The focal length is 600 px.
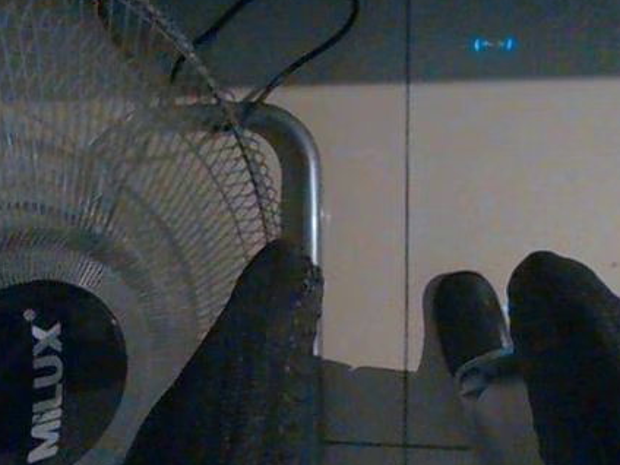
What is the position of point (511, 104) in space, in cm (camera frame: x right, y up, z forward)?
(20.7, 13.2, 60.1)

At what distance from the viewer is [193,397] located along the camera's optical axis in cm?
6.7

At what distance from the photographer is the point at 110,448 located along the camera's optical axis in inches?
12.47

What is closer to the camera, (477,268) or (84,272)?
(84,272)

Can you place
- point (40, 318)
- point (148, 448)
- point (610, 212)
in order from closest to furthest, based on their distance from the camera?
point (148, 448), point (40, 318), point (610, 212)

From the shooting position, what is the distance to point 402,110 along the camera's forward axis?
621 millimetres

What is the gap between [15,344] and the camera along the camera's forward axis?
0.289m

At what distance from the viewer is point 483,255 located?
1.971 feet

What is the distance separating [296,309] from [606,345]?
40mm

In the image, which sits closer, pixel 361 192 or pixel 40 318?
pixel 40 318

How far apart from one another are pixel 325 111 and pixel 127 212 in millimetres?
329

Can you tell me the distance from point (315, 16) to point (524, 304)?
598 millimetres

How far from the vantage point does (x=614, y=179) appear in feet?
1.897

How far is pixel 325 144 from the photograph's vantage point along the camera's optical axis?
633 mm

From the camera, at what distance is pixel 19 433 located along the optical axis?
28.9 cm

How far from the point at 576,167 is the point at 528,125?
0.065m

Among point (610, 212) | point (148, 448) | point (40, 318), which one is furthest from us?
point (610, 212)

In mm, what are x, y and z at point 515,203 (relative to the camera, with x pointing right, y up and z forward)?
(210, 29, 597)

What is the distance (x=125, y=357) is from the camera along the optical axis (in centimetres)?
32.6

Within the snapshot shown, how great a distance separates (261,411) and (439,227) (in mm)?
563

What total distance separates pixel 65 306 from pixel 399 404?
15.78 inches

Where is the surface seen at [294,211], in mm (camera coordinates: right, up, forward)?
(-15, 21, 618)

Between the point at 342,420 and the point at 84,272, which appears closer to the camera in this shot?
the point at 84,272
